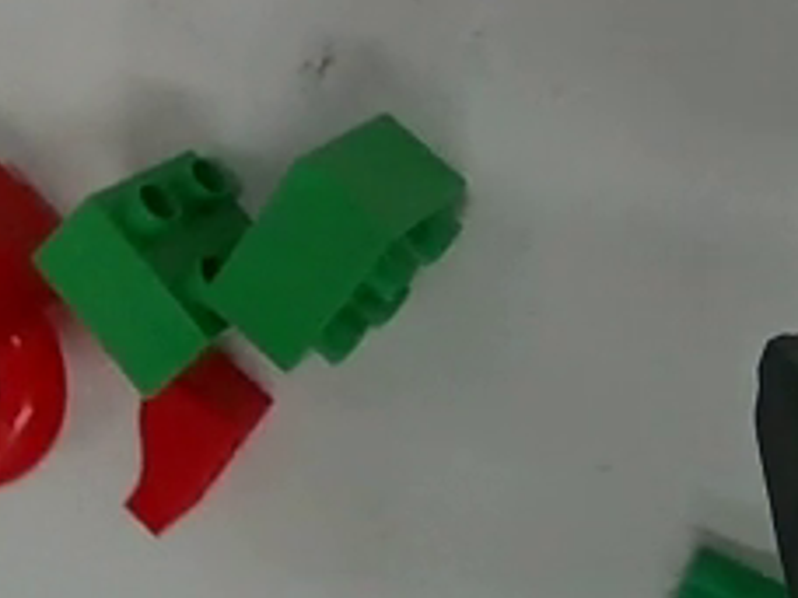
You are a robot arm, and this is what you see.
Suppose a tracker confused the two and placed the red lego brick at pixel (201, 421) at the green plastic brick at pixel (365, 211)'s location. In the image, is its error toward the left or right?
Answer:
Right.
Would shifting the green plastic brick at pixel (365, 211) a little to the left in the picture bring it closer to the red lego brick at pixel (201, 421) there?
Answer:
Yes.
